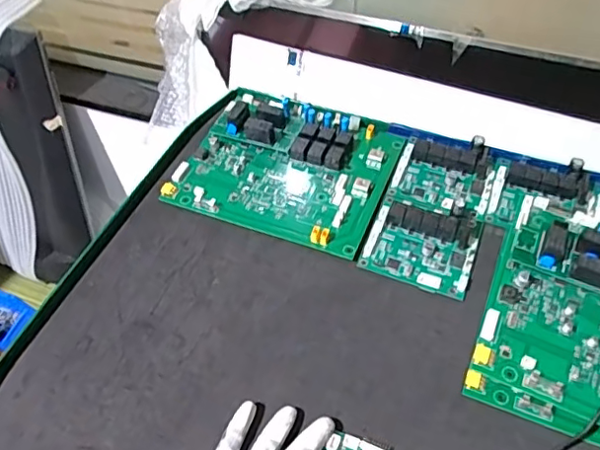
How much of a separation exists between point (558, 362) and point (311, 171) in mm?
282

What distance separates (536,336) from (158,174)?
0.38 m

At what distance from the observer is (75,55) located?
1161 millimetres

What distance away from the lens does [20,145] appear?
123.0cm

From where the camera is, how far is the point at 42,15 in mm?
1204

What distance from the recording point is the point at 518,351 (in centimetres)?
40.3

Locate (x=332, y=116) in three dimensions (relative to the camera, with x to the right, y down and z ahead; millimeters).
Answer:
(34, -116, 592)

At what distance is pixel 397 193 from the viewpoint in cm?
54.1

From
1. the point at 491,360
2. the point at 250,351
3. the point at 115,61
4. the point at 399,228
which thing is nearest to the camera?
the point at 491,360

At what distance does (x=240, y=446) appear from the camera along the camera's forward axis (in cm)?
38.8

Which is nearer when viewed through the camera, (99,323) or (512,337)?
(512,337)

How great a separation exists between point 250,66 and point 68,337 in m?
0.64

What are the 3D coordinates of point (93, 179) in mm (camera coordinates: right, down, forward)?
(-490, -109, 1309)

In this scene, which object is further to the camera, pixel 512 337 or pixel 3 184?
pixel 3 184

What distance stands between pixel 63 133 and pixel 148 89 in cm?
20.8

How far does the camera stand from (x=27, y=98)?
1.16 metres

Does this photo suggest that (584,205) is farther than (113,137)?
No

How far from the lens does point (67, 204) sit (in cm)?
135.2

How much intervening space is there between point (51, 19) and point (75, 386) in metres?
1.06

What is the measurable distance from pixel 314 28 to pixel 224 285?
22.94 inches

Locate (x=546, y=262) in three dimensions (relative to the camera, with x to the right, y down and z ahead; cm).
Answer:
(19.4, 2.9, 43.5)

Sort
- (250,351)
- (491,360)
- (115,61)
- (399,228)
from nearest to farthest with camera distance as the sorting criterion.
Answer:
(491,360) → (250,351) → (399,228) → (115,61)

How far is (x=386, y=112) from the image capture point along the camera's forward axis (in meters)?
0.92
